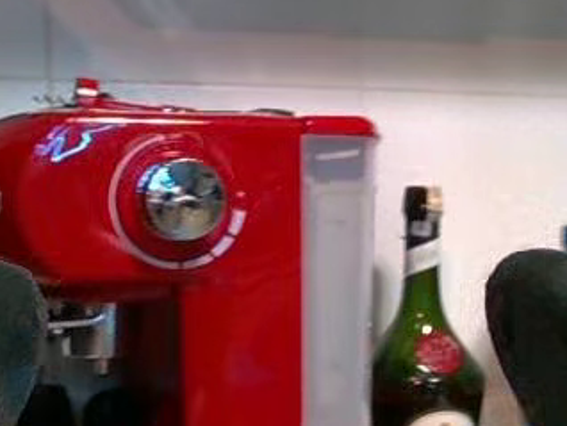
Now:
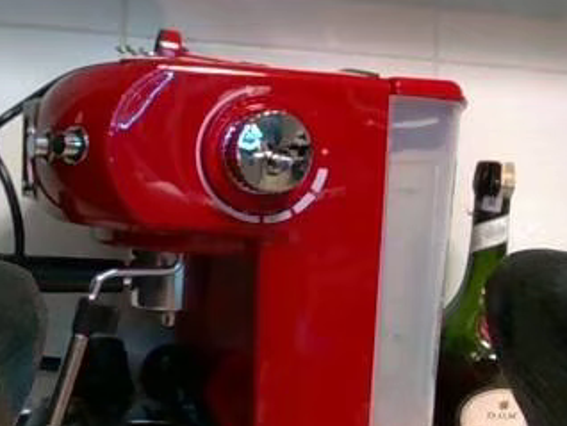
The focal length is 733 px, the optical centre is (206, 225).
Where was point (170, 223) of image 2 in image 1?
[89, 275]
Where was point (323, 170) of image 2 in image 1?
[240, 212]
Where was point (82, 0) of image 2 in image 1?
[5, 48]
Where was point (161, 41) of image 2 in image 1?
[78, 89]
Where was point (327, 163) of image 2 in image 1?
[243, 205]
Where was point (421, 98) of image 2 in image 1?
[332, 136]
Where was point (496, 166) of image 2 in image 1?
[423, 191]
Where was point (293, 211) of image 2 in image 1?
[212, 254]
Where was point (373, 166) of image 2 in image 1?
[290, 205]
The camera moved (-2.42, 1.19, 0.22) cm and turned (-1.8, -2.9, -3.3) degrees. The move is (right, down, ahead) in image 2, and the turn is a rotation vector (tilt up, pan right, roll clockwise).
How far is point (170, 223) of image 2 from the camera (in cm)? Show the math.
Same point in image 1: (89, 275)
Lens distortion: small
With the camera's turn undone = (89, 275) rotated by (1.8, 2.9, 3.3) degrees = (125, 246)
Shift in x = 125 - 170 = -45 px
Pixels from centre = 125 - 206 = -81 px
Depth = (focal length * move right - pixels from centre * move ahead) / shift = (733 * (-2.42) - (-81) * 0.22) / (-45) = (-1773.86 - (-17.82)) / (-45) = -1756.04 / (-45) = 39.0 cm
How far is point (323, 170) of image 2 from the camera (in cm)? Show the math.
Same point in image 1: (240, 212)
Lens distortion: small
With the camera's turn undone = (240, 212) rotated by (1.8, 2.9, 3.3) degrees = (279, 192)
Shift in x = 279 - 323 = -44 px
Pixels from centre = 279 - 206 = 73 px
Depth = (focal length * move right - pixels from centre * move ahead) / shift = (733 * (-2.42) - 73 * 0.22) / (-44) = (-1773.86 - 16.06) / (-44) = -1789.92 / (-44) = 40.7 cm
